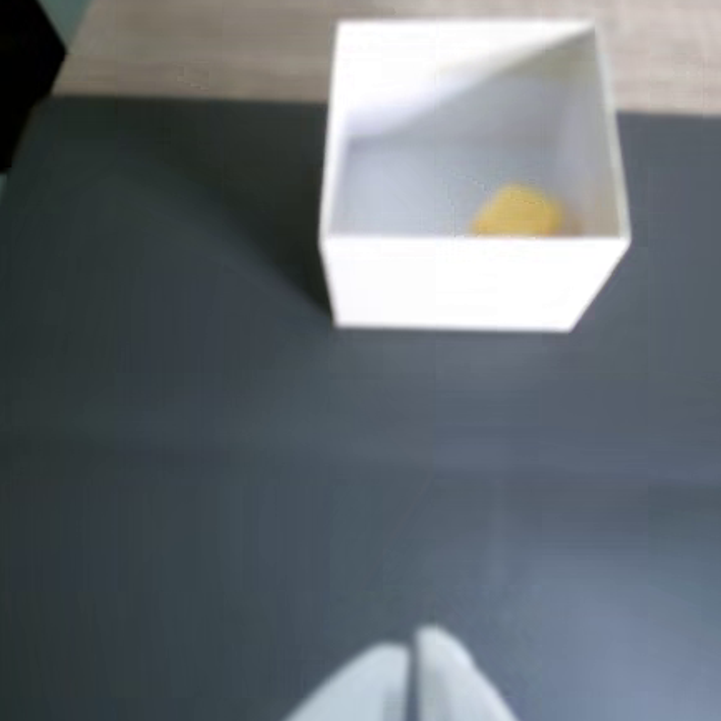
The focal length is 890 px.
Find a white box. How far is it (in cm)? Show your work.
Position in the image: (469, 279)
Endpoints: (474, 20), (474, 329)
Size in the image = 329 - 20 = 309 px
Physical size: about 19.3 cm
Depth = focal length * physical size / size in the image = 890 * 19.3 / 309 = 55.6 cm
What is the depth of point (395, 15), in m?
0.726
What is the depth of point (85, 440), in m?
0.529
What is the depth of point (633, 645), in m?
0.489
